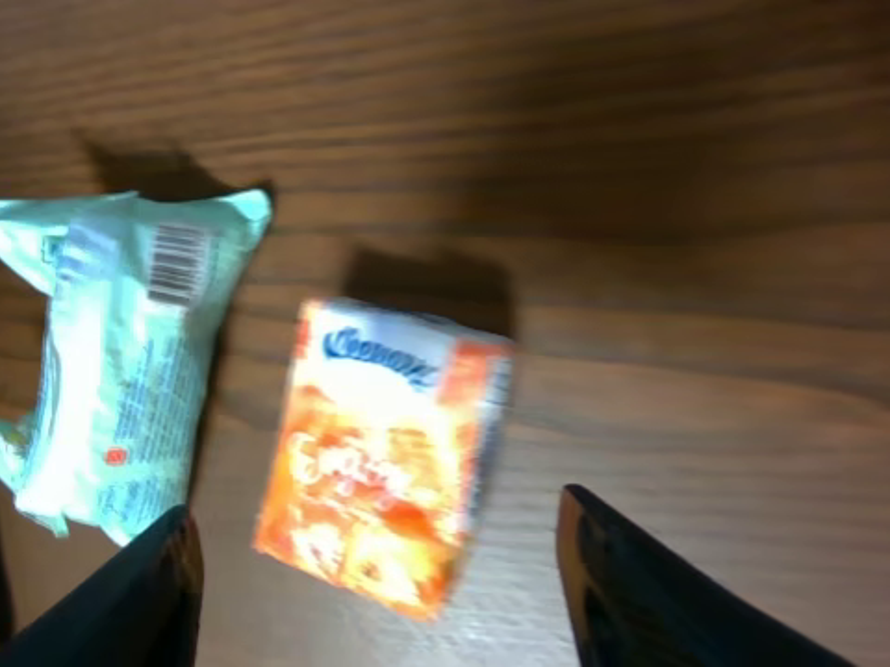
Input: Report the distance the slim orange-red snack wrapper at (397, 378) lies ahead of the fingertips along the gripper's heading.
Output: About 5.7 cm along the axis.
Input: If I wanted my jaws lined up with the slim orange-red snack wrapper at (397, 378), how far would I slide sideways?
Output: Looks like 0.9 cm to the right.
